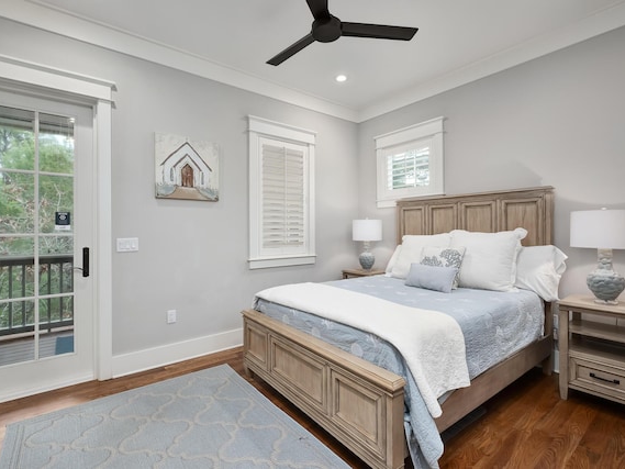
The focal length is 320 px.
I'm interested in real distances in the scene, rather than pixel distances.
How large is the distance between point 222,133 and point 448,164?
2.45 m

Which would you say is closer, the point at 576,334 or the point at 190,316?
the point at 576,334

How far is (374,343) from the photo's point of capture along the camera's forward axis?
5.45 feet

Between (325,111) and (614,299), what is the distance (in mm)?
3389

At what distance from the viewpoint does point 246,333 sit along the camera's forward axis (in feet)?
8.85

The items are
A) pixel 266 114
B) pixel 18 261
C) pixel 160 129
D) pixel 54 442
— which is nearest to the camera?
pixel 54 442

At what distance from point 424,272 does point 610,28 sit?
2353mm

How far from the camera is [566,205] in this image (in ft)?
9.02

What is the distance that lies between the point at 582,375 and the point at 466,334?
1150mm

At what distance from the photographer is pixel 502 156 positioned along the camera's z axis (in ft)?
10.3

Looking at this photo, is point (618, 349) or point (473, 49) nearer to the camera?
point (618, 349)

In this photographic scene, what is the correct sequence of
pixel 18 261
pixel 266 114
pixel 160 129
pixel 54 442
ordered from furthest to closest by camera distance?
1. pixel 266 114
2. pixel 160 129
3. pixel 18 261
4. pixel 54 442

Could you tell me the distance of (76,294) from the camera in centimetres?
257

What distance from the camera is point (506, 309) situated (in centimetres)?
223

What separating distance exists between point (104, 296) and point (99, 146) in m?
1.22

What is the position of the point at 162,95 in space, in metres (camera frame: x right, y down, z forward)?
(-1.38, -1.27, 2.90)

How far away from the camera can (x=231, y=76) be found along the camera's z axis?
3.30 meters

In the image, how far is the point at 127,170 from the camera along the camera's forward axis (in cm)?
272

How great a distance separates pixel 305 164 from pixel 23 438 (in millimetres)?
3385

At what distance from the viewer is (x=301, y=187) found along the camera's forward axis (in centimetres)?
394

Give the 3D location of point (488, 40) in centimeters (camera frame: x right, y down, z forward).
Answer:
(155, -172, 287)

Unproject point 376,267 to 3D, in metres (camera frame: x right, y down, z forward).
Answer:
(0.85, 0.44, 4.33)

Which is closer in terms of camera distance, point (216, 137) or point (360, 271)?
point (216, 137)
